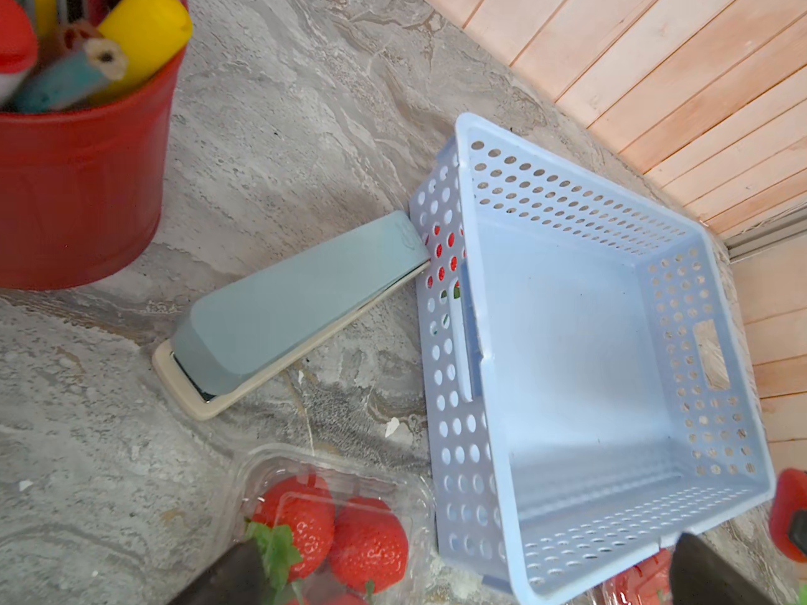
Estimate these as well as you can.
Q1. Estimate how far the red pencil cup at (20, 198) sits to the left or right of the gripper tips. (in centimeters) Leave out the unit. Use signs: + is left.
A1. 13.0

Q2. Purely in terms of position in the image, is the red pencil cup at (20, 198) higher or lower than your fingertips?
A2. Higher.

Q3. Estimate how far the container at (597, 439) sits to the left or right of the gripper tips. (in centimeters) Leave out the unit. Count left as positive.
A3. -11.7

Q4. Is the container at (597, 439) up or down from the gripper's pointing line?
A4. down

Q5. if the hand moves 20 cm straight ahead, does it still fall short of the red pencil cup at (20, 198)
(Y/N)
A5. N.

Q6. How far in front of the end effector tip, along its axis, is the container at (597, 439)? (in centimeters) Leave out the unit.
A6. 22.1

